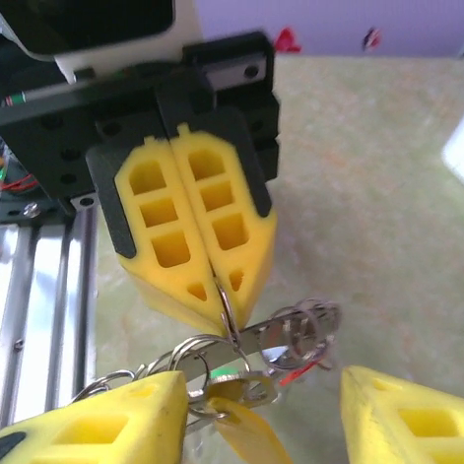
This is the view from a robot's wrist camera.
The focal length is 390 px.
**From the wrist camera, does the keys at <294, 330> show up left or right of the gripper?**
right

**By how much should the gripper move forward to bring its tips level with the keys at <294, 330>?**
3 cm

